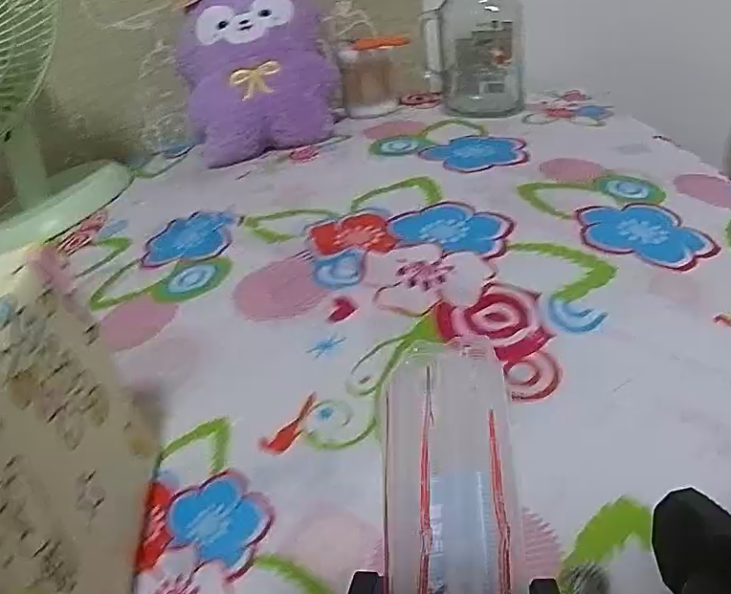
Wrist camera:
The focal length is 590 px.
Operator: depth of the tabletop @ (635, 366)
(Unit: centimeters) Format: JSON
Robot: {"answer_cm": 21.5}
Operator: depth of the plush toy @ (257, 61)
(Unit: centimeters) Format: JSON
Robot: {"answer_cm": 49.8}
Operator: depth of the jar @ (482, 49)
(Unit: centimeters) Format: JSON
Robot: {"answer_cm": 49.7}
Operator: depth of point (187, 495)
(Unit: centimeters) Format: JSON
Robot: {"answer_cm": 19.7}
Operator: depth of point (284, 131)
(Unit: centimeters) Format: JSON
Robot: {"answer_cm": 51.2}
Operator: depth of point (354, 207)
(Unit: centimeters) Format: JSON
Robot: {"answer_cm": 38.2}
